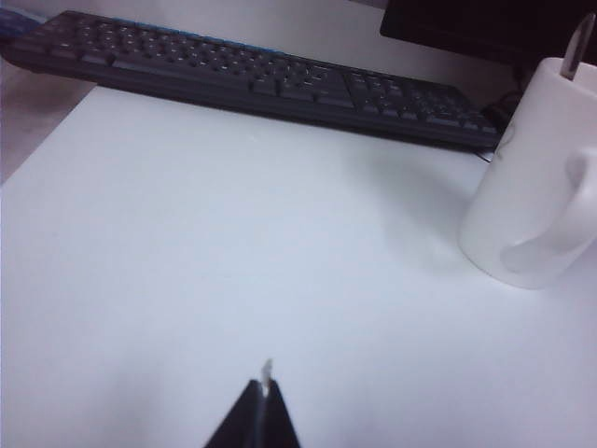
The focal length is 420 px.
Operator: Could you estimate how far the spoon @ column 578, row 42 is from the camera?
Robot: approximately 21.4 centimetres
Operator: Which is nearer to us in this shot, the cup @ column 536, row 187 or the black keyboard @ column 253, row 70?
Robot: the cup
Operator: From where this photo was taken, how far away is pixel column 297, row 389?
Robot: approximately 18.3 centimetres
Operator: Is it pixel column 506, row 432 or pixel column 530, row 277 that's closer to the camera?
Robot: pixel column 506, row 432
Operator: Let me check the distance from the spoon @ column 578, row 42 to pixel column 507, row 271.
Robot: approximately 13.4 centimetres
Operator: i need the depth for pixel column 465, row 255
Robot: approximately 28.9 centimetres
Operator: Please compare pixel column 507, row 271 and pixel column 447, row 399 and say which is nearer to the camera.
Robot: pixel column 447, row 399
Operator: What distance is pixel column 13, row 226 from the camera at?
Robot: approximately 21.8 centimetres
